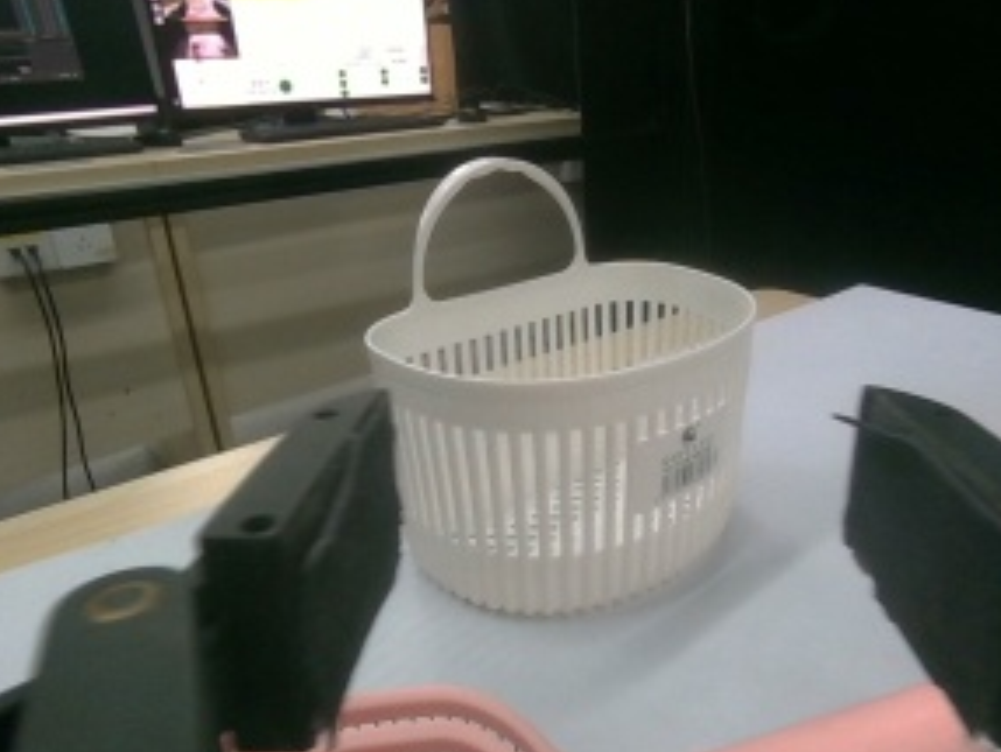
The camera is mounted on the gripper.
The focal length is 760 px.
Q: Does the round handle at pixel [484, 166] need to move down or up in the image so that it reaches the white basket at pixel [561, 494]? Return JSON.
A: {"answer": "down"}
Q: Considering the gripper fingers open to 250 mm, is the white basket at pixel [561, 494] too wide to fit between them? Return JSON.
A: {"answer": false}
